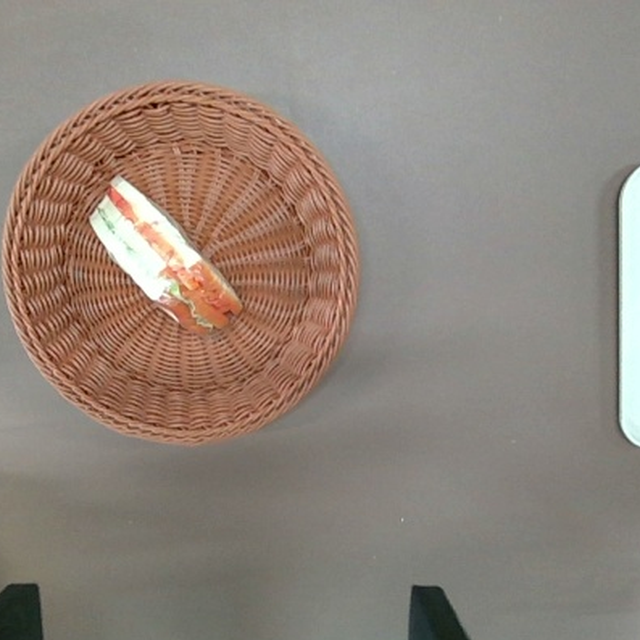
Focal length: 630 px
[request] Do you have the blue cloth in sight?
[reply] No
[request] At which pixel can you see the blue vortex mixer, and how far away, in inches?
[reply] No blue vortex mixer in view, so I can't say.
[request] Point to a sandwich.
[reply] (163, 258)
